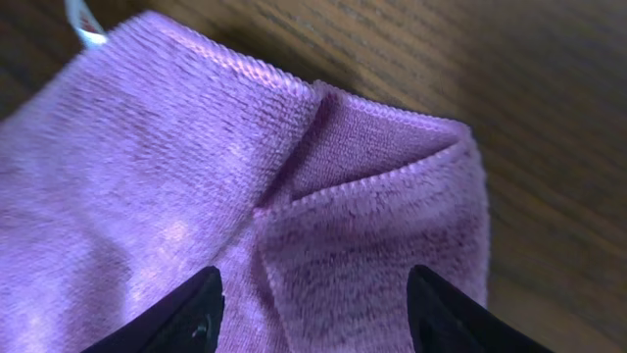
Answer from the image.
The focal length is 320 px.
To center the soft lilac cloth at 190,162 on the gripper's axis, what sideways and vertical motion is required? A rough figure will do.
left by 0.04 metres and up by 0.03 metres
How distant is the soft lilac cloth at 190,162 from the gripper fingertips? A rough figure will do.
around 0.05 metres
